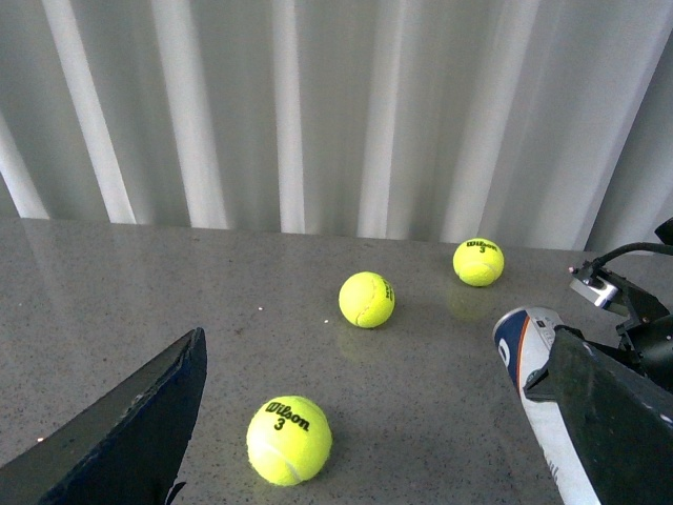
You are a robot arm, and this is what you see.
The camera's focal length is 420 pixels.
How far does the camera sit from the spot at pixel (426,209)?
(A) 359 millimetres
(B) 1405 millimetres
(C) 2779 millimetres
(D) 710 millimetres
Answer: D
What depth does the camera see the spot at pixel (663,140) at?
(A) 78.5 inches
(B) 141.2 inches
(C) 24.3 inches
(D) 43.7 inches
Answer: C
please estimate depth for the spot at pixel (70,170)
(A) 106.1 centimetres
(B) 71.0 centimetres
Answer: B
